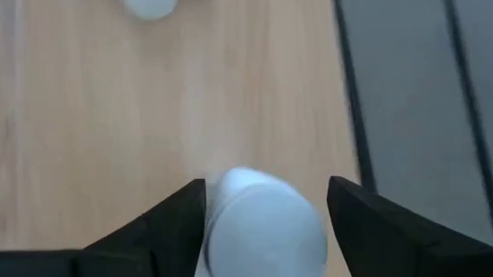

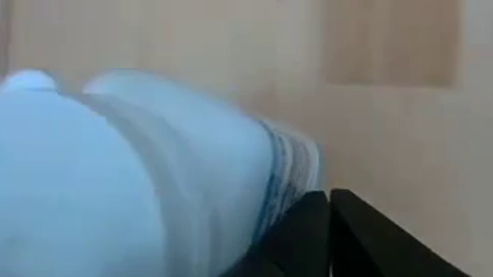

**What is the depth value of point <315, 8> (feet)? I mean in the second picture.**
0.4 feet

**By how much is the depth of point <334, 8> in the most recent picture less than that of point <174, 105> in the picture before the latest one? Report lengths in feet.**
0.7 feet

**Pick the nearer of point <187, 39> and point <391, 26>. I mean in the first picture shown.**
point <187, 39>

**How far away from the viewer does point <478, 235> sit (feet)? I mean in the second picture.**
0.4 feet

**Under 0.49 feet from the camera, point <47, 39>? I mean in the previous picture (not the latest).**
no

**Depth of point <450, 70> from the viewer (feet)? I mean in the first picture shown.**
4.3 feet

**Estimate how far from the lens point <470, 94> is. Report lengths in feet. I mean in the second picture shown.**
0.4 feet

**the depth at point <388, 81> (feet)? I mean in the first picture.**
4.0 feet

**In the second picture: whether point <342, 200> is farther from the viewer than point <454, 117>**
no

